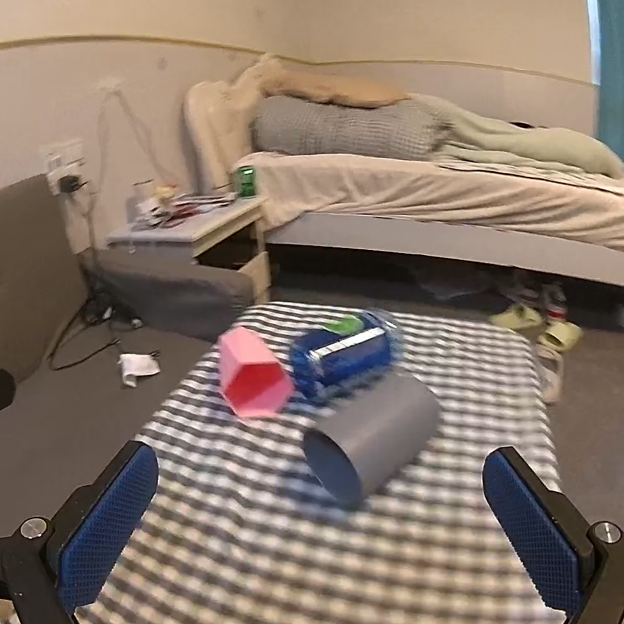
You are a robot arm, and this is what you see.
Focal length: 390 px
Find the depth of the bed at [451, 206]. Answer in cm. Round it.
132 cm.

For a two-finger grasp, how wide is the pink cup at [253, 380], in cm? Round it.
6 cm.

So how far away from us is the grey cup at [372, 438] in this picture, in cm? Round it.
27 cm.

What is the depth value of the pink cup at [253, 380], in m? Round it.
0.37 m.

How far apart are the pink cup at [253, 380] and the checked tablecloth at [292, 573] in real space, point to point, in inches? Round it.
7 in.

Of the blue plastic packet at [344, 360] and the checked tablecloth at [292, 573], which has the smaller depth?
The checked tablecloth.

